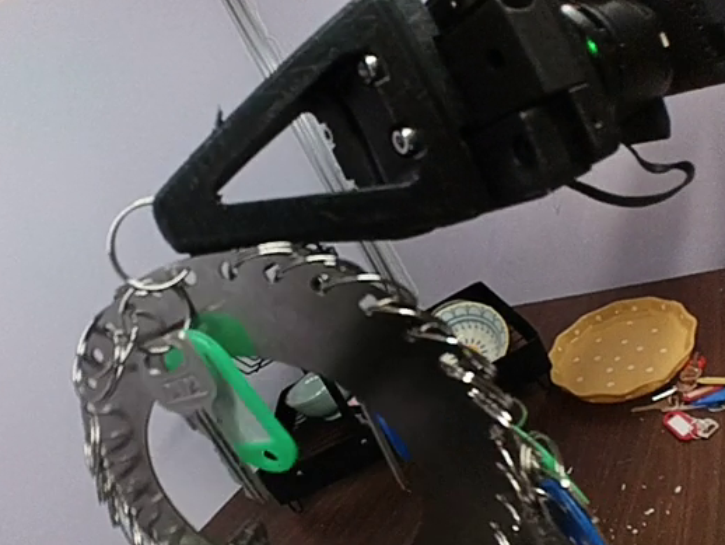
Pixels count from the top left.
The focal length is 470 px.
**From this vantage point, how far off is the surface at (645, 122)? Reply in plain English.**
The camera is separated from the surface at (645, 122) by 17.3 cm.

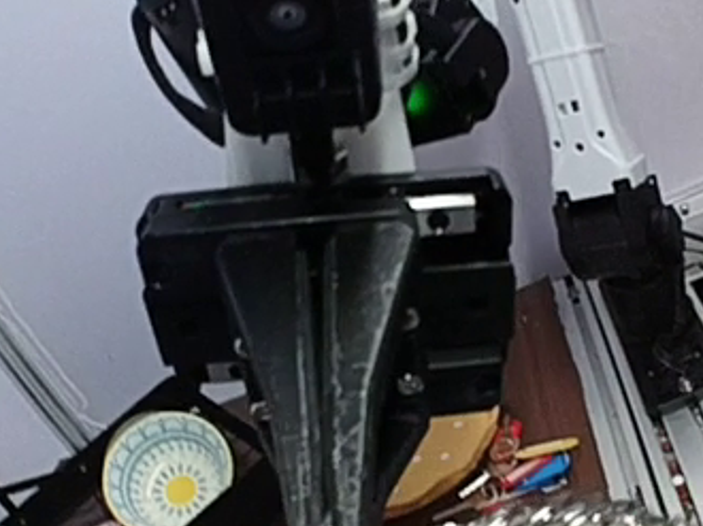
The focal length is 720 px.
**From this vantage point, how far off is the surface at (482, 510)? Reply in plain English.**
The camera is separated from the surface at (482, 510) by 49.2 cm.

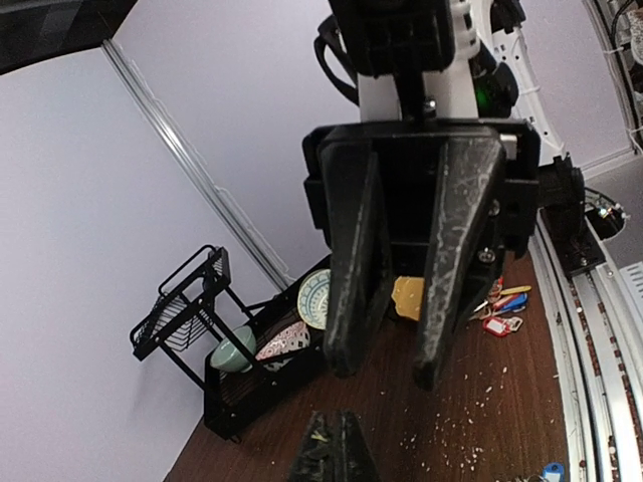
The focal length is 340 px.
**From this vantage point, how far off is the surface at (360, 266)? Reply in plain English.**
The camera is separated from the surface at (360, 266) by 9.3 cm.

